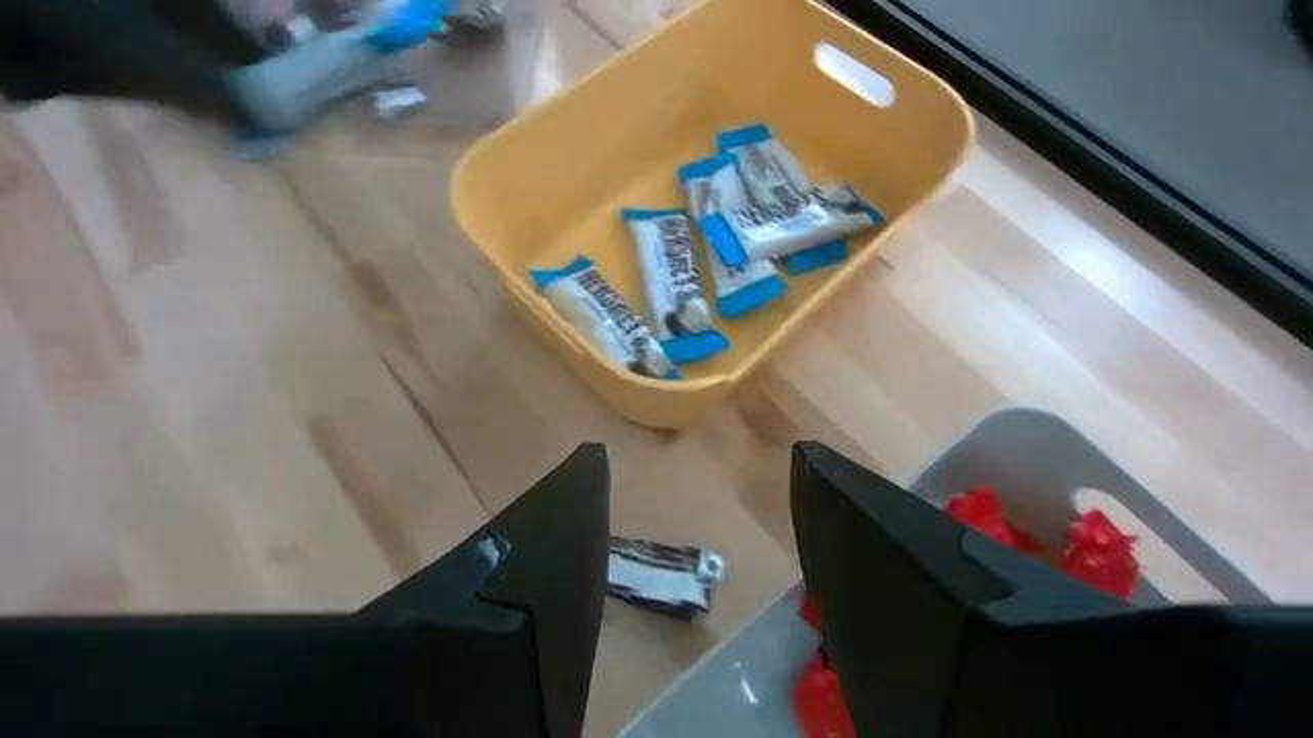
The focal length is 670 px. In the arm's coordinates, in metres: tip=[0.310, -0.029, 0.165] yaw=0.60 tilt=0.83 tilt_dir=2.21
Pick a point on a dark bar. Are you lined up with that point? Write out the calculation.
Dark bar: pixel (661, 575)
Where the gripper would land if lowered straight down: (695, 610)
Error right in the picture ≈ -0.013 m
Error up in the picture ≈ 0.013 m
Picture right, in the arm's axes = (cos(yaw), sin(yaw)) = (cos(0.60), sin(0.60)) = (0.825, 0.565)
Picture up, in the arm's axes = (-sin(yaw), cos(yaw)) = (-0.565, 0.825)
Move = error right · picture right + error up · picture up = -0.013 · (0.825, 0.565) + 0.013 · (-0.565, 0.825) = (-0.018, 0.003) m
New position = tip + move = (0.310, -0.029) + (-0.018, 0.003) = (0.292, -0.026) m
Distance to move = √((-0.018)² + 0.003²) = 0.018 m
Lined up (within 0.02 m)? 0.018 < 0.02, so yes
